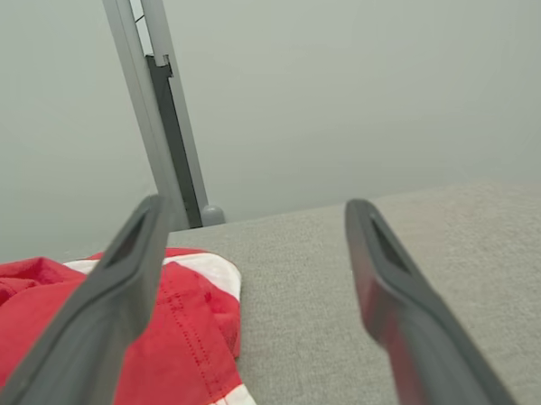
The spot at [522, 39] is how far from the camera?
(A) 656 mm (B) 971 mm
A

Give me the depth of the spot at [31, 238].
(A) 338 mm (B) 742 mm
B

Is the spot at [447, 246] less than 800 mm away from where the picture was taken?
(A) Yes (B) No
A

Can you tell me whether the spot at [194, 253] or the spot at [106, 204] is closer to the camera?
(A) the spot at [194, 253] (B) the spot at [106, 204]
A

